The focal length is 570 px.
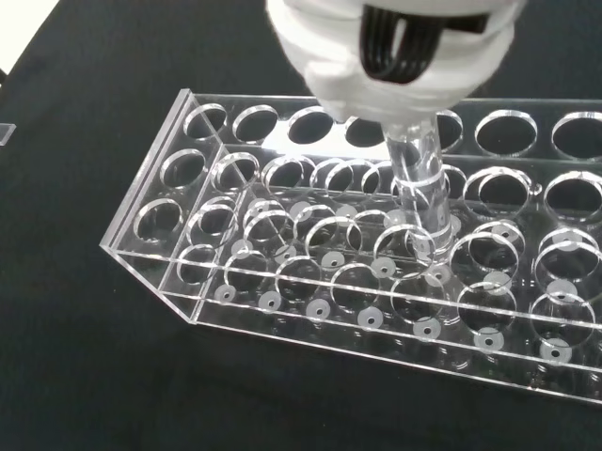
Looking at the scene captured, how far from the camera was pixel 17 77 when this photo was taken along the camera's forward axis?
42.5cm

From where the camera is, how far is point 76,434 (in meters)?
0.256

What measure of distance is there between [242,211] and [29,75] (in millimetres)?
264

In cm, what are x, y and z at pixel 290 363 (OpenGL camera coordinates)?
(-0.6, -5.9, -24.5)

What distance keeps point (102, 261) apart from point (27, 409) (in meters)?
0.079

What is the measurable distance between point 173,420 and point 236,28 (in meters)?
0.252

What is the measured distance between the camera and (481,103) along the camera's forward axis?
201 millimetres

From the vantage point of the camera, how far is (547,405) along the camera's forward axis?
0.209m

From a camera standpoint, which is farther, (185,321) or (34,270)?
(34,270)

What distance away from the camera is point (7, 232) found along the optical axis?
339mm

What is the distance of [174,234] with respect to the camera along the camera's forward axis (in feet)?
0.734

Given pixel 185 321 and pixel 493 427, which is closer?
pixel 493 427

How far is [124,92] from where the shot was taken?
0.379m

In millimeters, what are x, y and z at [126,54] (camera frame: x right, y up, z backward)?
(-123, 119, -401)

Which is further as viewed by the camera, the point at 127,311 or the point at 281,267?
the point at 127,311

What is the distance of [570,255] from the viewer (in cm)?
22.5

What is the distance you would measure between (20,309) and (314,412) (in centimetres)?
17.2
